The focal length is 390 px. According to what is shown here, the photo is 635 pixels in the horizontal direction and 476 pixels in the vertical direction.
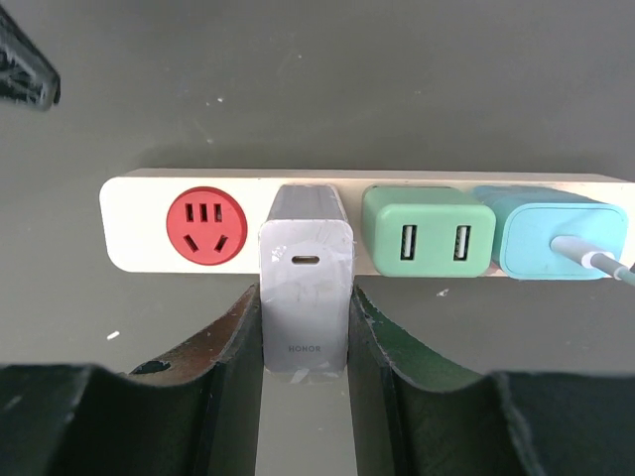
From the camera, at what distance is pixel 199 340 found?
0.301 feet

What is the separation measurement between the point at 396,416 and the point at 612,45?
0.224m

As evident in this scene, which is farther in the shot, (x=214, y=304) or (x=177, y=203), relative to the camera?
(x=214, y=304)

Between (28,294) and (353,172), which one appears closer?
(353,172)

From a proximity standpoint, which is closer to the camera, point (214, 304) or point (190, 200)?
point (190, 200)

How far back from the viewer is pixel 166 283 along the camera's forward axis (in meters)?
0.213

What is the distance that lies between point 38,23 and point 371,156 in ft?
0.583

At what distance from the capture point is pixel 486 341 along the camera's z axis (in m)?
0.218

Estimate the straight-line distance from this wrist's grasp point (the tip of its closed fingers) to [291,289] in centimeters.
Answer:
2.9

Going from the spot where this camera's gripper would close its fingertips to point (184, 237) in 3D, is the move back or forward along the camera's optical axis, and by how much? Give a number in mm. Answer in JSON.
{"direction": "forward", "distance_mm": 26}

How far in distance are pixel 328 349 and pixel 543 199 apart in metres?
0.092

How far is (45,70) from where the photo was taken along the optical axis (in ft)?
0.332

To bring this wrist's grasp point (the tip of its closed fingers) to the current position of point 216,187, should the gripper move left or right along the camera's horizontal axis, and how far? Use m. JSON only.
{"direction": "left", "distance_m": 0.041}

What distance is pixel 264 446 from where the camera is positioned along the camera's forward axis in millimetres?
230

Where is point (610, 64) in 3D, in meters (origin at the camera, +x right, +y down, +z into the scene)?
(0.147, -0.088, 0.192)

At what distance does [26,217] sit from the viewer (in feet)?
0.678

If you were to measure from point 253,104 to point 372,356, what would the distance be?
15.3cm

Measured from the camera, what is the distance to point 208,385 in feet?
0.217

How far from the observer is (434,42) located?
0.626 ft

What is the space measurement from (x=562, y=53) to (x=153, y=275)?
24.1 centimetres

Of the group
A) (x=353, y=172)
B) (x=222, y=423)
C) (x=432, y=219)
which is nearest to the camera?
(x=222, y=423)

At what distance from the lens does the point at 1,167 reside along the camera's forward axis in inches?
7.95

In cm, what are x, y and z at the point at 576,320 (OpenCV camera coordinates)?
(14.6, 4.5, 21.6)

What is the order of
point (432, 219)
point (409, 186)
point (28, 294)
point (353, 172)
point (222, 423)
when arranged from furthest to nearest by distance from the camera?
point (28, 294)
point (353, 172)
point (409, 186)
point (432, 219)
point (222, 423)

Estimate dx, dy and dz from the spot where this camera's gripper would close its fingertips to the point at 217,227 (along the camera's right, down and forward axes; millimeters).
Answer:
(-41, -26, 25)

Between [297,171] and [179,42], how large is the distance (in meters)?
0.089

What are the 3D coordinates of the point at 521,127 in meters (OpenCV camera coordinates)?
(0.105, -0.058, 0.198)
